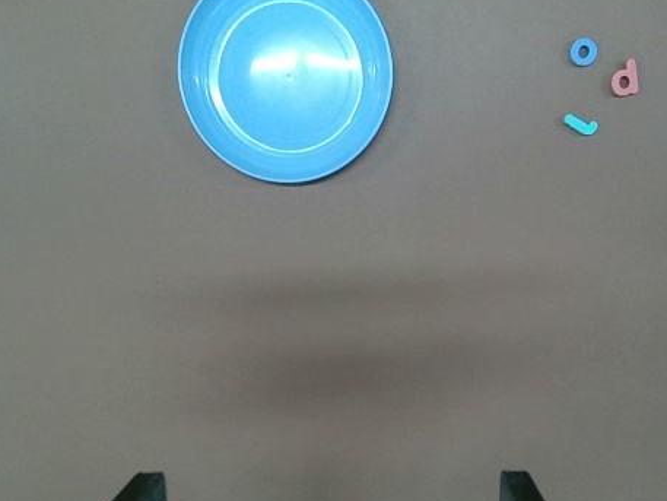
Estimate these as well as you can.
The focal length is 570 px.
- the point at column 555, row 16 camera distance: 20.8 in
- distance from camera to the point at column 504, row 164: 21.8 in
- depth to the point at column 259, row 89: 21.7 in
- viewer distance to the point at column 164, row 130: 22.4 in
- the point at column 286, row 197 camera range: 22.5 in
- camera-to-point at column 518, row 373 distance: 23.3 in
